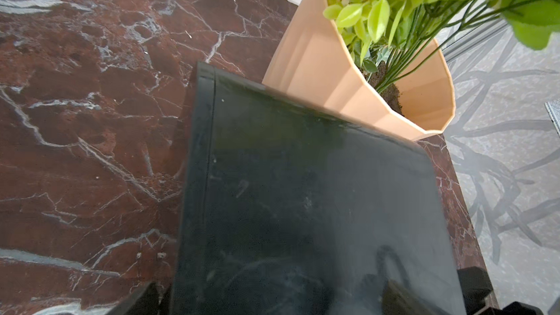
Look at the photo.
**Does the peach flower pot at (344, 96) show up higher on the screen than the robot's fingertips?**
Yes

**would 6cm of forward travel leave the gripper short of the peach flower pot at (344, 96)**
Yes

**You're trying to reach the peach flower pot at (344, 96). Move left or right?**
Right

